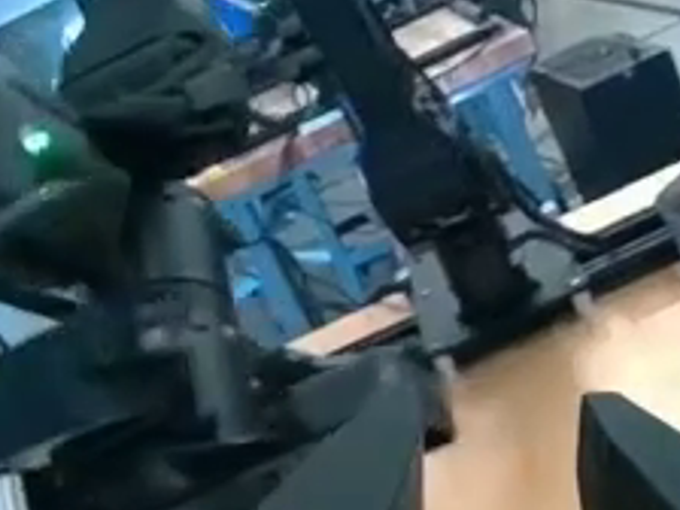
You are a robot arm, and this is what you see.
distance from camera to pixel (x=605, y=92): 2.364 m
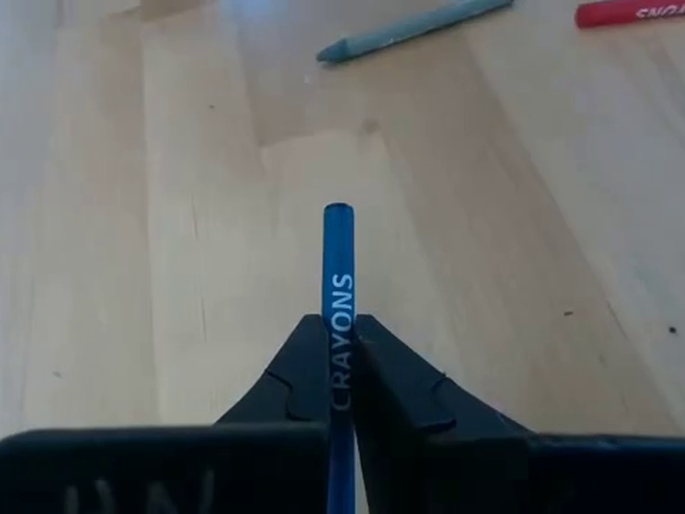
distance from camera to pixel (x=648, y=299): 0.142 m
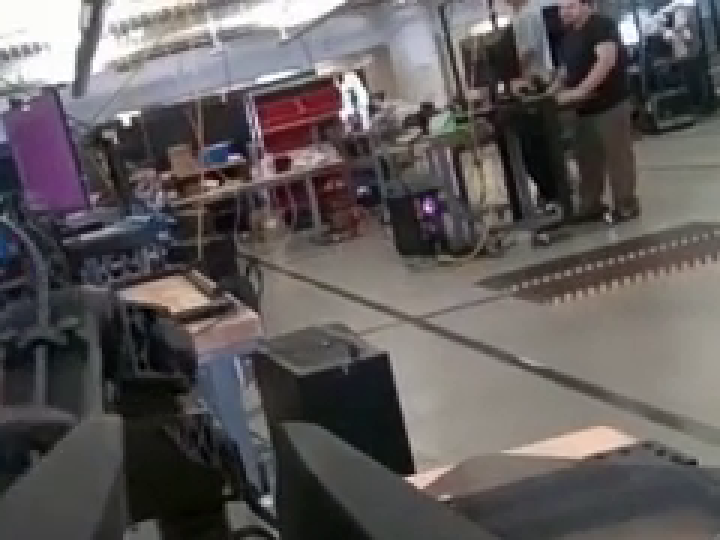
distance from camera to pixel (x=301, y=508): 0.094 m
